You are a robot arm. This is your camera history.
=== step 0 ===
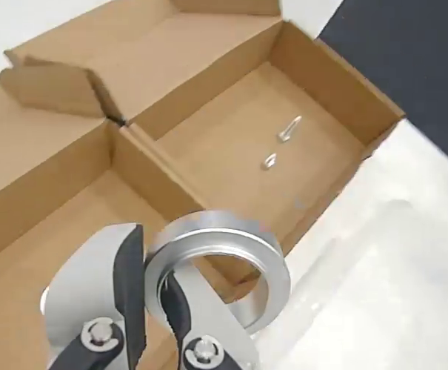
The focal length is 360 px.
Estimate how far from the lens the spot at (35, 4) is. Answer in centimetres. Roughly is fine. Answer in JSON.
{"value_cm": 147}
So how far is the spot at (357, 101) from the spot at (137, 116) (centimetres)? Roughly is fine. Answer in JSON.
{"value_cm": 33}
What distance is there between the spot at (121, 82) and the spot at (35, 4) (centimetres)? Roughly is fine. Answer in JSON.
{"value_cm": 135}
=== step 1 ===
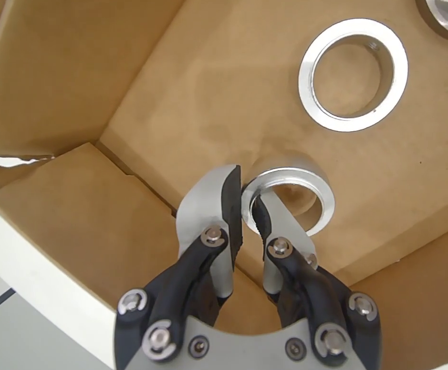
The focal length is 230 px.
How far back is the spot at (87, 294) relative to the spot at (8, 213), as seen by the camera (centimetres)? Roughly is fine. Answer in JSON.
{"value_cm": 13}
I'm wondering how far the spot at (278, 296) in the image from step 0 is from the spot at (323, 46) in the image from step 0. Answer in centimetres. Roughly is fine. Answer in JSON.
{"value_cm": 51}
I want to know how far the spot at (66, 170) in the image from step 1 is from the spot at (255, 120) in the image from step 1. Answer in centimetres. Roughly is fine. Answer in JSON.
{"value_cm": 12}
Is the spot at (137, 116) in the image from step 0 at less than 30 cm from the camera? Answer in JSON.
{"value": false}
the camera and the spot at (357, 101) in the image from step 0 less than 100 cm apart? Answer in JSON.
{"value": true}
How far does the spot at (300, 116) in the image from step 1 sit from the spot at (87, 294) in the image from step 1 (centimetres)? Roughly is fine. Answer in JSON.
{"value_cm": 27}
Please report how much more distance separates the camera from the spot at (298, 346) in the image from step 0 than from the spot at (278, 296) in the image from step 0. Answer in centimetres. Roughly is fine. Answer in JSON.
{"value_cm": 27}
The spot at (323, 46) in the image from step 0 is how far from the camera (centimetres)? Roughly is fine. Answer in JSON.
{"value_cm": 56}
